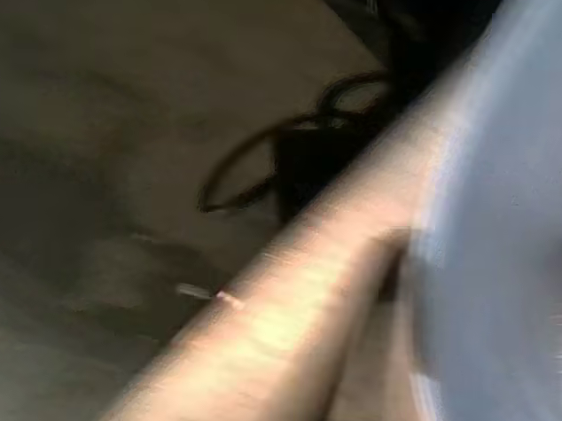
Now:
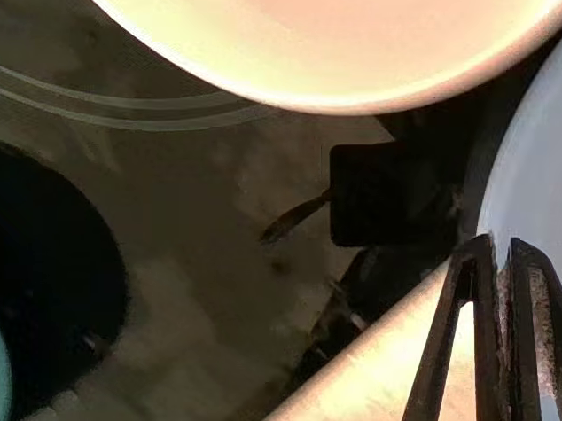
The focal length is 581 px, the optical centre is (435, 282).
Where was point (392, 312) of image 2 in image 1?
[258, 279]
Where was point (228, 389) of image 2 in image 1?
[37, 389]
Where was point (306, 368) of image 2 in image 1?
[143, 359]
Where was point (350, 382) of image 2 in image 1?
[210, 378]
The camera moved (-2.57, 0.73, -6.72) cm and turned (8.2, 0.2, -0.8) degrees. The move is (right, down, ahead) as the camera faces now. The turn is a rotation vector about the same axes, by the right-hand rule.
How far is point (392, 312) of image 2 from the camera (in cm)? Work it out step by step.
Match in image 1: (258, 279)
Lens distortion: small
Without the rotation = (258, 279) rotated by (-8.2, -0.2, 0.8) degrees = (254, 360)
Shift in x = 254 - 392 = -138 px
Pixels from centre = 254 - 435 = -181 px
Depth = (focal length · move right - pixels from centre · move ahead) / shift = (581 · (-2.57) - (-181) · (-6.72)) / (-138) = (-1493.17 - 1216.32) / (-138) = -2709.49 / (-138) = 19.6 cm
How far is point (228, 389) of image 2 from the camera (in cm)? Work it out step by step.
Match in image 1: (37, 389)
Lens distortion: small
Without the rotation = (37, 389) rotated by (-8.2, -0.2, 0.8) degrees = (17, 472)
Shift in x = 17 - 228 = -211 px
Pixels from centre = 17 - 435 = -418 px
Depth = (focal length · move right - pixels from centre · move ahead) / shift = (581 · (-2.57) - (-418) · (-6.72)) / (-211) = (-1493.17 - 2808.96) / (-211) = -4302.13 / (-211) = 20.4 cm
